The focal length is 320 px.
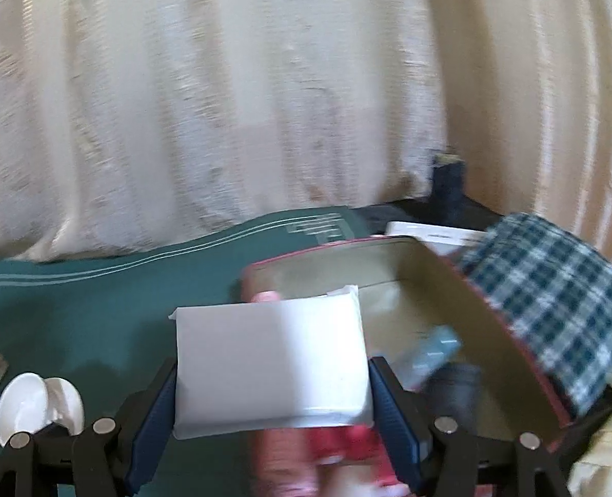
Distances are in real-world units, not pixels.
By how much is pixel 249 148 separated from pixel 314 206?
5.51 inches

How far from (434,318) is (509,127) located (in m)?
0.321

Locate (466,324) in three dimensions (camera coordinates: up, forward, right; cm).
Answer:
(-6.1, 23.7, 13.7)

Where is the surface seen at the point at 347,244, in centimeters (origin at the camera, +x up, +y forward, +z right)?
(0.4, 31.1, 4.1)

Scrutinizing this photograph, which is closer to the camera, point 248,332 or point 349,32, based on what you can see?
point 248,332

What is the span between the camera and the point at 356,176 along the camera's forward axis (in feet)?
1.609

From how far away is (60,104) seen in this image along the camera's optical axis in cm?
30.7

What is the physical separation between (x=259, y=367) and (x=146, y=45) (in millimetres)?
367

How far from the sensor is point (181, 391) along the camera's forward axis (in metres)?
0.093

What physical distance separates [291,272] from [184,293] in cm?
14.5

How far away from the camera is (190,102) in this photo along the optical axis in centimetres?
32.9

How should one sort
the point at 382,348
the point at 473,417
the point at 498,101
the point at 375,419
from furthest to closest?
the point at 498,101 > the point at 382,348 > the point at 473,417 > the point at 375,419

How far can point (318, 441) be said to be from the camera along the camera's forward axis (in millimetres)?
148

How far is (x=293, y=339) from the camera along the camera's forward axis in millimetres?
109

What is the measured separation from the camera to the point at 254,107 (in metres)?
0.401

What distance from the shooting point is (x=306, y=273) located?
0.315 metres

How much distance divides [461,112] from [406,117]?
4.33 inches

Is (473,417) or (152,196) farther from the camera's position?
(152,196)

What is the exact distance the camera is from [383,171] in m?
0.495

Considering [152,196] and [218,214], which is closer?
[152,196]

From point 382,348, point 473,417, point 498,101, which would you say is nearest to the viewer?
point 473,417

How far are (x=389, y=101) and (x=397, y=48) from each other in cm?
8.7

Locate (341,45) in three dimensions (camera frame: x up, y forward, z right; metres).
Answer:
(0.290, 0.380, 0.058)
